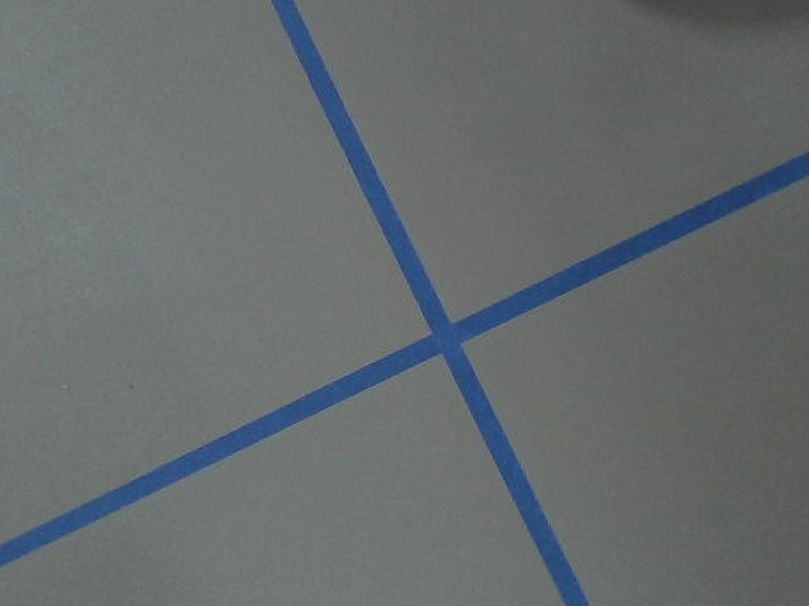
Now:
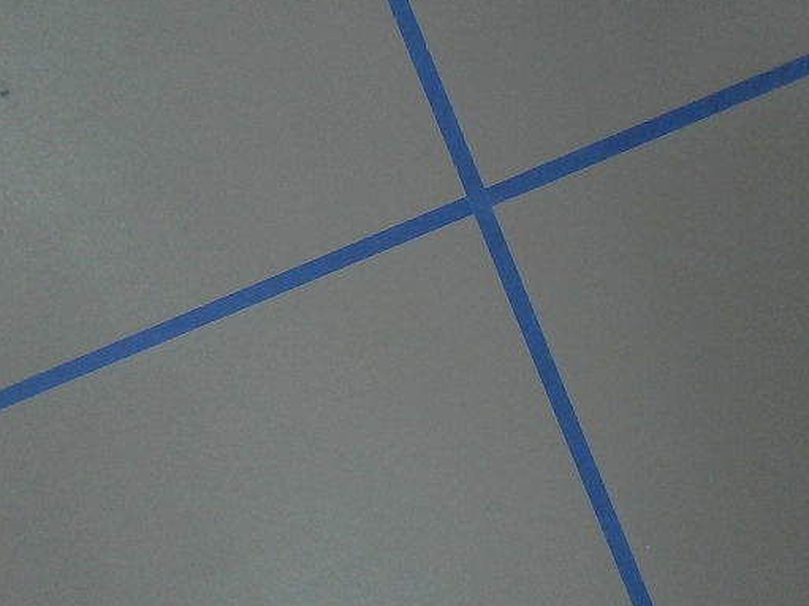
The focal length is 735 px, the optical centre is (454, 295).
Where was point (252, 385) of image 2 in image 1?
[211, 556]
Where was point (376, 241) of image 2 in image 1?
[336, 389]
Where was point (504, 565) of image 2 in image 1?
out of view
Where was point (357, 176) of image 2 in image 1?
[312, 320]
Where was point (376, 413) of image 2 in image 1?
[347, 584]
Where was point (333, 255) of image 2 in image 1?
[291, 407]
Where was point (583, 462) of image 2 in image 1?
out of view
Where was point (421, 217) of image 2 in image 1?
[385, 361]
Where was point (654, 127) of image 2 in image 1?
[635, 246]
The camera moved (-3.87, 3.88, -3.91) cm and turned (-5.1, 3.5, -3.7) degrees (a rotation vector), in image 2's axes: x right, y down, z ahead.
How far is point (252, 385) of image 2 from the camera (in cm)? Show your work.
Same point in image 1: (211, 556)
Lens distortion: small
Without the rotation = (211, 556) rotated by (5.1, -3.5, 3.7) degrees = (153, 472)
Disparity in x = 153 - 252 = -99 px
Pixels from centre = 153 - 454 = -301 px
Depth = (focal length * move right - pixels from centre * move ahead) / disparity = (735 * (-3.87) - (-301) * (-3.91)) / (-99) = (-2844.45 - 1176.91) / (-99) = -4021.36 / (-99) = 40.6 cm
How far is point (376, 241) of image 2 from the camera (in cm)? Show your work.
Same point in image 1: (336, 389)
Lens distortion: small
Without the rotation = (336, 389) rotated by (5.1, -3.5, 3.7) degrees = (287, 315)
Disparity in x = 287 - 376 = -89 px
Pixels from centre = 287 - 454 = -167 px
Depth = (focal length * move right - pixels from centre * move ahead) / disparity = (735 * (-3.87) - (-167) * (-3.91)) / (-89) = (-2844.45 - 652.97) / (-89) = -3497.42 / (-89) = 39.3 cm
